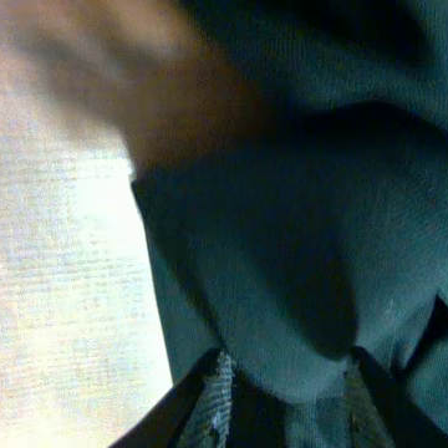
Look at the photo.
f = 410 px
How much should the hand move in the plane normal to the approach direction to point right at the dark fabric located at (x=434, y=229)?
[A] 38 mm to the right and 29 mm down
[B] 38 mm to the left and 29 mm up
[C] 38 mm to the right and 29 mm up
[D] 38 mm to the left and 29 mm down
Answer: [C] 38 mm to the right and 29 mm up
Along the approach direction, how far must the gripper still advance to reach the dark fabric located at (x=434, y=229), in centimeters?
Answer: 1.6 cm
